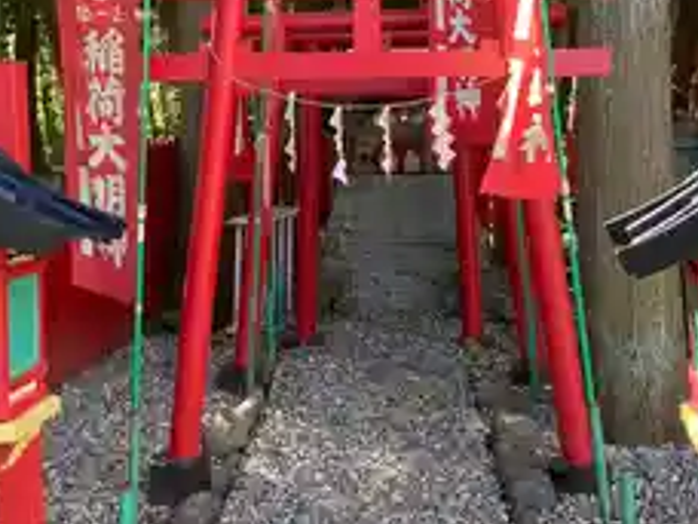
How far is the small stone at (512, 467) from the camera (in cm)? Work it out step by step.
Opposite edges: (496, 435), (527, 491)
Real size ≈ 34.5 cm
Size in the image = √((527 - 496)² + (491 - 435)²) = 64 px
Focal length ≈ 1370 px
Depth = focal length × real size / size in the image = 1370 × 34.5 / 64 = 738.5 cm
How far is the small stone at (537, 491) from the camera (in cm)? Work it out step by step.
Opposite edges: (515, 469), (546, 521)
Real size ≈ 29.4 cm
Size in the image = √((546 - 515)² + (521 - 469)²) = 61 px
Depth = focal length × real size / size in the image = 1370 × 29.4 / 61 = 660.3 cm
